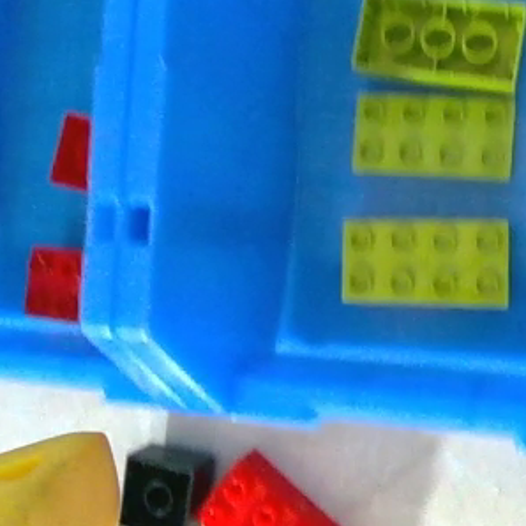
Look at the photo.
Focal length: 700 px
Query: Seen from the camera, which direction should I sweep my arm to get from the green brick at (420, 135) over to the black cube at (170, 479): left or right?
Result: left
Query: Which way could the black cube at (170, 479) slide in the image and risk hitting the lime-green lego at (401, 262), right or left?
Result: right
Query: Where should a robot be, left or right of the lime-green lego at (401, 262), to push it away from the side edge of the picture it's nearest?
Result: right
Query: To find the green brick at (420, 135) in a copy of this photo rotated 180 degrees, should you look on the left or right?
Result: left
